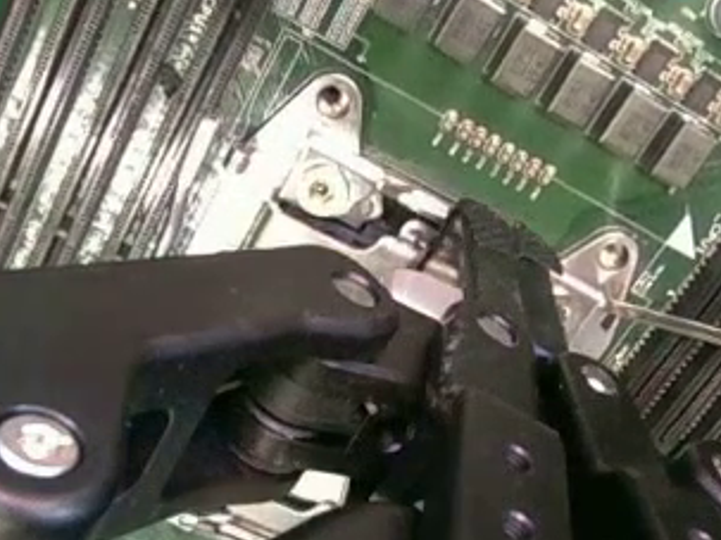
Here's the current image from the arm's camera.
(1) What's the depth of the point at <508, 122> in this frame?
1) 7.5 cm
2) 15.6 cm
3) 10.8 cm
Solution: 2
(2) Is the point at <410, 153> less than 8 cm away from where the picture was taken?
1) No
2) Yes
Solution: 1
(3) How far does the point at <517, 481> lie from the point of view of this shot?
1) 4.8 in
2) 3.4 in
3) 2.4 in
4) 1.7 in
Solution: 2
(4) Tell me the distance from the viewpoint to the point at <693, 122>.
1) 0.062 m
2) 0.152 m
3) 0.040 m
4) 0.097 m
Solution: 2
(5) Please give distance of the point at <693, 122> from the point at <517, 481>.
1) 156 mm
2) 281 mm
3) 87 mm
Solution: 3
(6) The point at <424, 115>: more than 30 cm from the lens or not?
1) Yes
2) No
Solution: 2
